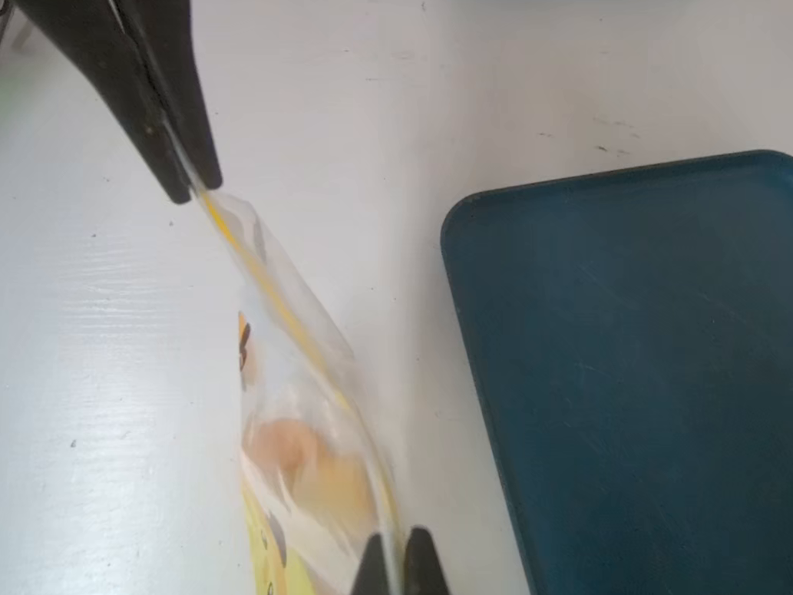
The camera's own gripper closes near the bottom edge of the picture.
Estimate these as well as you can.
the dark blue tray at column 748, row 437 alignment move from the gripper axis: right: 0.19 m, down: 0.11 m
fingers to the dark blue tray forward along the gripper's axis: 0.14 m
